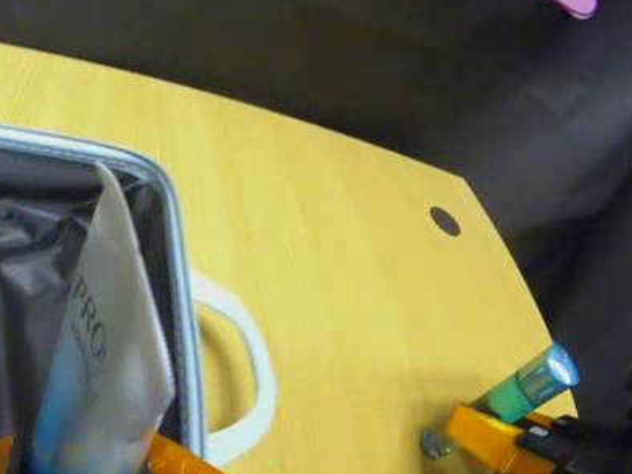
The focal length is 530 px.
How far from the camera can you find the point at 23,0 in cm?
45.4

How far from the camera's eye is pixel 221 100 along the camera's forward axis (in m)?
0.626

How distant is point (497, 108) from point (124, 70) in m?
0.574

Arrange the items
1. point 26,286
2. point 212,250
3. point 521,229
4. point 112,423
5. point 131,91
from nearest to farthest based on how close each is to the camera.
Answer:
point 112,423, point 26,286, point 212,250, point 131,91, point 521,229

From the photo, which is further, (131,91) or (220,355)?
(131,91)

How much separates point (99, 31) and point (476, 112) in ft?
1.872

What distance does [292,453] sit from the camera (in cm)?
33.2

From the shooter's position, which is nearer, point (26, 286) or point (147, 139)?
point (26, 286)

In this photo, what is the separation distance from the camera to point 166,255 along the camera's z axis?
0.303m

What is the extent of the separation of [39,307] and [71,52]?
0.413 meters

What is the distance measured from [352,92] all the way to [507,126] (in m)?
0.304

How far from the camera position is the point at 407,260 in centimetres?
57.9

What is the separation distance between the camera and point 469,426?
339 mm

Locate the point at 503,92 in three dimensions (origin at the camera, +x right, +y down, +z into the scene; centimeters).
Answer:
(32.0, -23.8, 74.9)

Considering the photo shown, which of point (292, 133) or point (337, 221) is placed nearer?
point (337, 221)

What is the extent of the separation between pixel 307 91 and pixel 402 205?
21.0 cm

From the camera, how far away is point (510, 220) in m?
0.959

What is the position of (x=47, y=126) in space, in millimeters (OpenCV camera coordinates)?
(-250, -123, 426)

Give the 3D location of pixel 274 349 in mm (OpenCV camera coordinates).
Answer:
(-28, 97, 389)

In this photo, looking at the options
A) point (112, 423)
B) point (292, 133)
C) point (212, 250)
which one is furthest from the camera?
point (292, 133)

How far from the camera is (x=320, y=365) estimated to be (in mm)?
403

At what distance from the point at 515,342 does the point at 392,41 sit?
446 millimetres

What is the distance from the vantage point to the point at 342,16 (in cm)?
59.3
